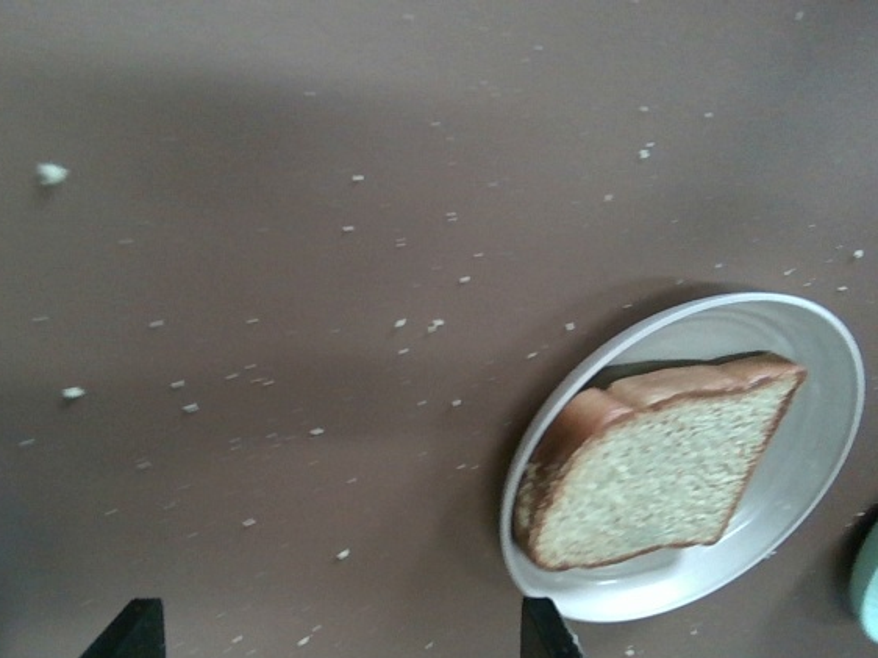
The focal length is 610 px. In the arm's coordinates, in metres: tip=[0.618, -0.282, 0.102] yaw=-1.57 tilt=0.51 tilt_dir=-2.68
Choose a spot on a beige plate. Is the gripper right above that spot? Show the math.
Beige plate: pixel (816, 471)
Where the gripper would land: (293, 399)
Error right in the image ≈ 0.279 m
Error up in the image ≈ -0.081 m
Image right, in the arm's axes = (cos(yaw), sin(yaw)) = (cos(-1.57), sin(-1.57)) = (0.001, -1.000)
Image up, in the arm's axes = (-sin(yaw), cos(yaw)) = (1.000, 0.001)
Move = error right × image right + error up × image up = 0.279 × (0.001, -1.000) + (-0.081) × (1.000, 0.001) = (-0.081, -0.279) m
New position = tip + move = (0.618, -0.282) + (-0.081, -0.279) = (0.537, -0.561) m
Length of the move = √((-0.081)² + (-0.279)²) = 0.291 m
Lined up (within 0.02 m)? 0.291 ≥ 0.02, so no
